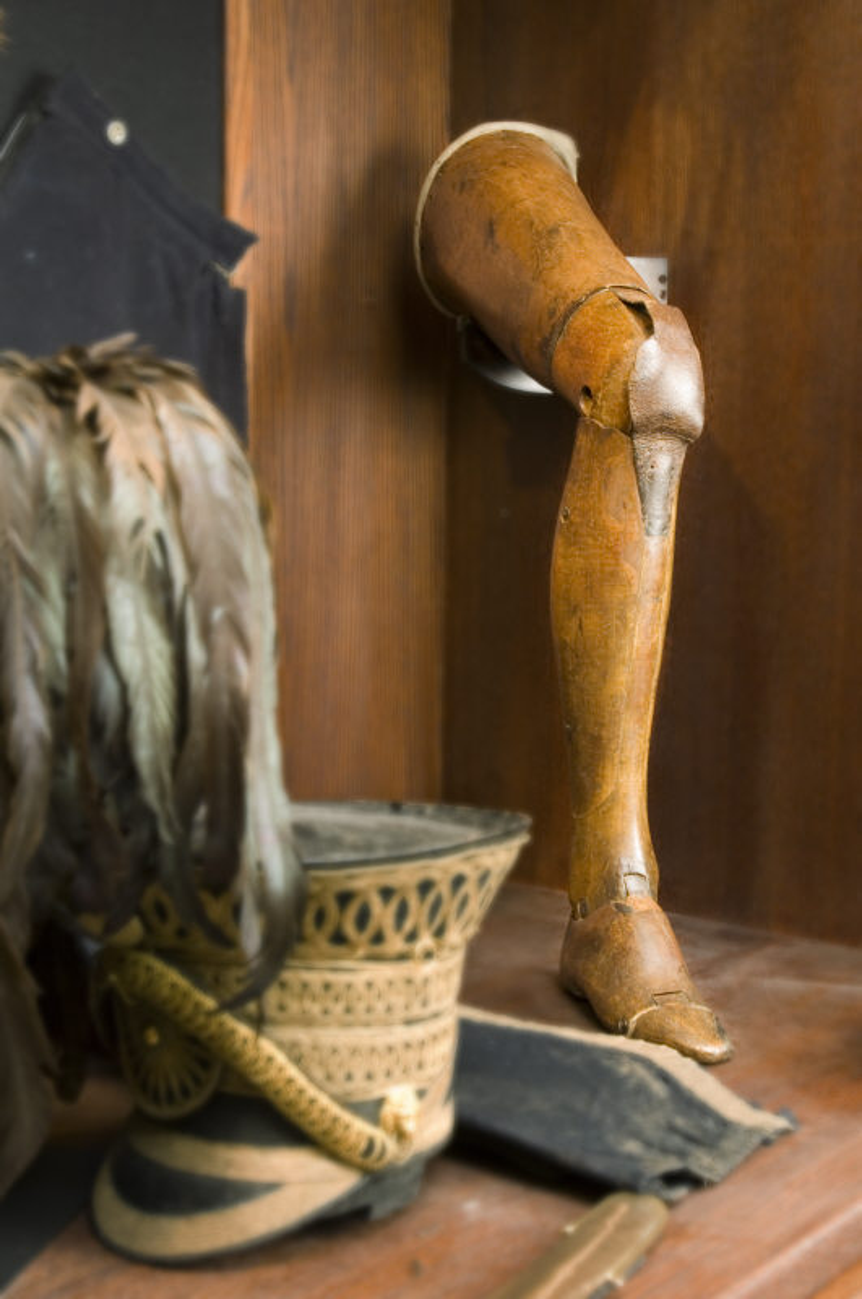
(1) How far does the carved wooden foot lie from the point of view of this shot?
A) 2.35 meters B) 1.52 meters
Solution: B)
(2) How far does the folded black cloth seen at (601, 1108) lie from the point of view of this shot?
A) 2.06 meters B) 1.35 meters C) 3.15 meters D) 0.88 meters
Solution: B)
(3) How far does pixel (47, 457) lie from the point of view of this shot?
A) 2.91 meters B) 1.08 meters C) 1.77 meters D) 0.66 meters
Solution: B)
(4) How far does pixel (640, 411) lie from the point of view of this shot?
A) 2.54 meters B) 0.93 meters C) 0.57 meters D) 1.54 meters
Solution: D)
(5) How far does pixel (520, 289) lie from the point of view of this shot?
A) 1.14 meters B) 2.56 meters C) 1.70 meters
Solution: C)
